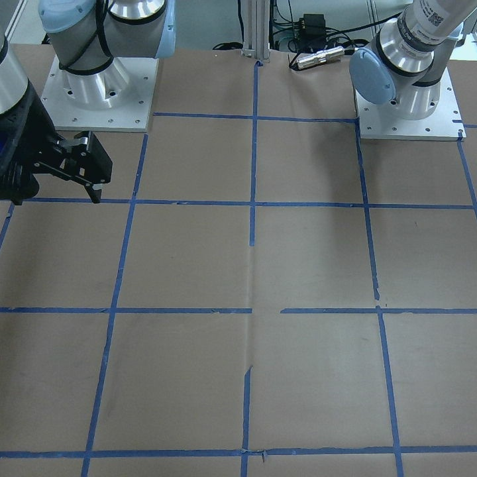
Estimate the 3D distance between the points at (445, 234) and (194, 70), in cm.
72.7
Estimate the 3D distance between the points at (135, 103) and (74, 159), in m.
0.654
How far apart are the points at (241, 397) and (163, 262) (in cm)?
30.2
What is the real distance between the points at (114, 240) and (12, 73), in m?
0.553
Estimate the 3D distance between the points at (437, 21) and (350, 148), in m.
0.352
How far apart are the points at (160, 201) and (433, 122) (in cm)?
65.5
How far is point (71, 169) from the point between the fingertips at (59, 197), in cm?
7.8
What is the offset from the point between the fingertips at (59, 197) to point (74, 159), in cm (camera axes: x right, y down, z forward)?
5.1, -3.3, -7.0
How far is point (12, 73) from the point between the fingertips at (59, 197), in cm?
20.0
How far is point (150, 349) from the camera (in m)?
0.809
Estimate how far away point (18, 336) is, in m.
0.809
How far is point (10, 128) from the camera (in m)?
0.397
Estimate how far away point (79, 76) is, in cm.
99.8
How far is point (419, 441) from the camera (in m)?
0.753
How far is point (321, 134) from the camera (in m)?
1.078
